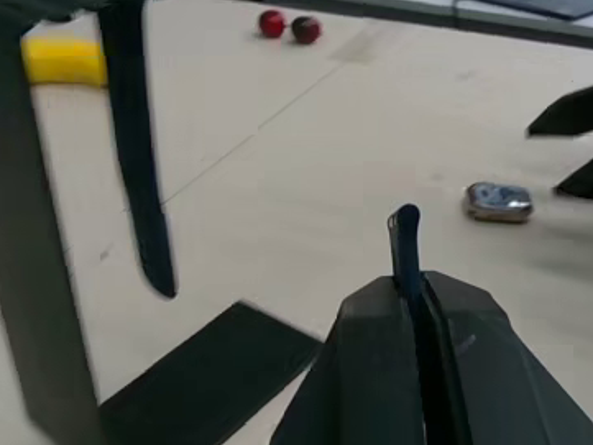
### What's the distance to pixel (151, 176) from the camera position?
20.4 cm

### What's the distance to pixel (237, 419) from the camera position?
27.2 cm

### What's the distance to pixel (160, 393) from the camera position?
28.5 cm

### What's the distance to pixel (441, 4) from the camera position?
87.3 cm

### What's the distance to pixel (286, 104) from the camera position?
55.5 cm

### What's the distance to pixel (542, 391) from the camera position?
6.7 cm

